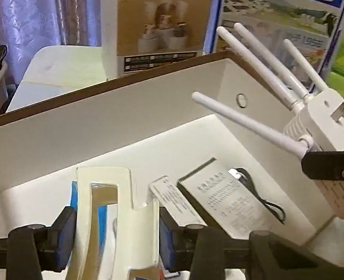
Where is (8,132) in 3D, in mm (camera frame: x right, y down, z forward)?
(-167, -7, 280)

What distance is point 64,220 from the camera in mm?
120

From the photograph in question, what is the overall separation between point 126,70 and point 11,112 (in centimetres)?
19.2

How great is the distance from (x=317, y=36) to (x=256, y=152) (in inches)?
9.77

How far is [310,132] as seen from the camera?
0.621 feet

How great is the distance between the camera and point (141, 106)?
372mm

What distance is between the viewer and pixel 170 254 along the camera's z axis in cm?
10.6

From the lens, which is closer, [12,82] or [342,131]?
[342,131]

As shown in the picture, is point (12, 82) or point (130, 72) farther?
point (12, 82)

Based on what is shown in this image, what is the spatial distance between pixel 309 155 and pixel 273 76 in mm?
68

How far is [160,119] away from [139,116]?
0.119 ft

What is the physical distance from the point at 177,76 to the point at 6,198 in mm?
259

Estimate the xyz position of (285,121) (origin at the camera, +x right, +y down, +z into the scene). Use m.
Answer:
(0.141, -0.022, 0.359)

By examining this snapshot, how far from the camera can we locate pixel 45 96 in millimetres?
463

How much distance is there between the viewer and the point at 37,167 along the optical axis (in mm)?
340

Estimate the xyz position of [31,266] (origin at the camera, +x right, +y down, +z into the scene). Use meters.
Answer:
(-0.037, 0.035, 0.071)

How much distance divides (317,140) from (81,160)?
11.26 inches

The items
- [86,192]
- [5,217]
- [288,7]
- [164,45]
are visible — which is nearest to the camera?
[86,192]

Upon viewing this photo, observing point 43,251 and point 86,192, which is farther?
point 86,192

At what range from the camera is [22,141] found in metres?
0.299

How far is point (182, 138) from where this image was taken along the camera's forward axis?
1.431 feet

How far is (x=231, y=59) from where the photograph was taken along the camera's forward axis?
0.401m

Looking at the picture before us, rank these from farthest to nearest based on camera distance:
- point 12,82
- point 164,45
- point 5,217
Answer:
1. point 12,82
2. point 164,45
3. point 5,217
